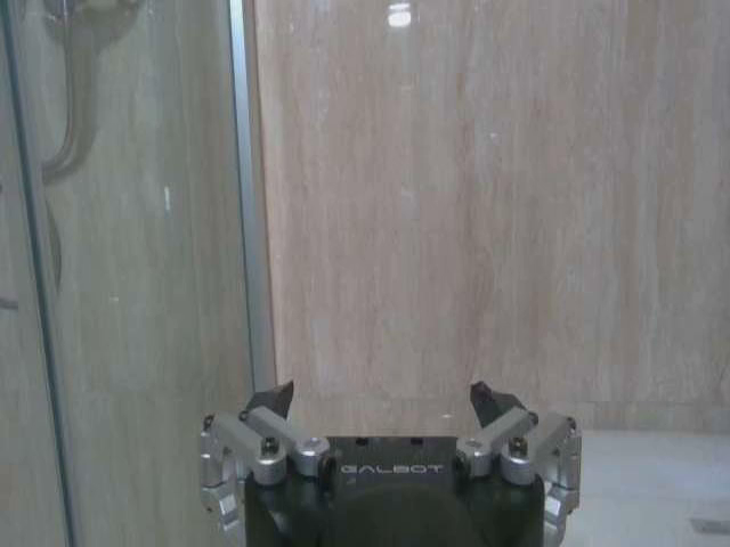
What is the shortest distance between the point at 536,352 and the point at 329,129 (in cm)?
47.4

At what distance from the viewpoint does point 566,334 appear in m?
0.642

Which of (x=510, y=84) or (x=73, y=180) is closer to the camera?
(x=510, y=84)

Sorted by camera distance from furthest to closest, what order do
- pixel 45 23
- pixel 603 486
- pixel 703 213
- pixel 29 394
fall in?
pixel 29 394 > pixel 45 23 > pixel 703 213 > pixel 603 486

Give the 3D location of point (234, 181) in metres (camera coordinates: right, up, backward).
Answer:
(-0.242, 0.131, -0.663)

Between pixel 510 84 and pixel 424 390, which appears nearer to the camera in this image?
pixel 510 84

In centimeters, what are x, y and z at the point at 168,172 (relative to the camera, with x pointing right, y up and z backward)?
(-37.1, 14.8, -68.1)

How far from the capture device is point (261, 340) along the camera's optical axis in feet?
2.243

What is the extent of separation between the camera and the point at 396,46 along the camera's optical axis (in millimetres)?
633

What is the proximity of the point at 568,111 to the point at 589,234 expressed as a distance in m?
0.157

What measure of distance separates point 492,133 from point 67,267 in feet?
2.752

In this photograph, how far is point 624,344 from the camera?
632 mm

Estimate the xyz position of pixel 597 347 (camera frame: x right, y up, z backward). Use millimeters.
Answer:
(395, -88, -638)

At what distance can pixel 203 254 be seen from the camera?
26.26 inches

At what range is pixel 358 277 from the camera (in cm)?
68.0

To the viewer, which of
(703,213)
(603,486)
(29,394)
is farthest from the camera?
(29,394)

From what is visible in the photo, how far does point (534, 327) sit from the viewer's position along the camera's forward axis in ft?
2.125

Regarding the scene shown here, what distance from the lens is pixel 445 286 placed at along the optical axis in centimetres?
66.0

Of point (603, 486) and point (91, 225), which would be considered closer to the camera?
point (603, 486)

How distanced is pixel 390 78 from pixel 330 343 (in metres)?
0.375

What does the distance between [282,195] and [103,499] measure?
2.046 ft

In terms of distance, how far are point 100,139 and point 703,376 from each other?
1128 mm

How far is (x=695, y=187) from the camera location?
1.935ft
